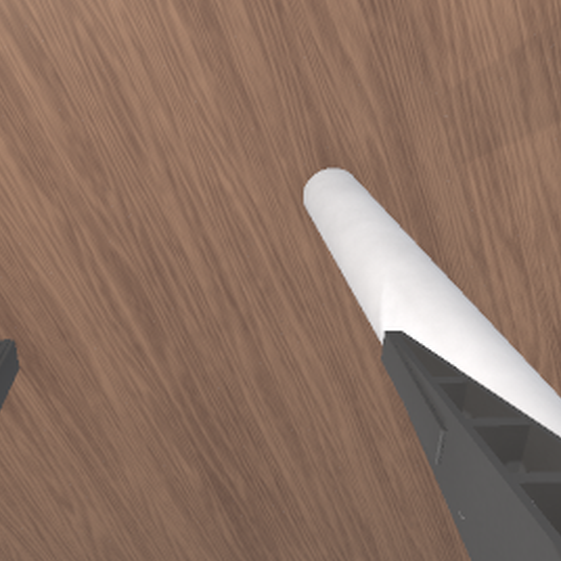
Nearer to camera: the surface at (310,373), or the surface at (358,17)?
surface at (358,17)
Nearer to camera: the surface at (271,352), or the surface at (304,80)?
surface at (304,80)
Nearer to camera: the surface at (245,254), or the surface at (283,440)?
surface at (245,254)
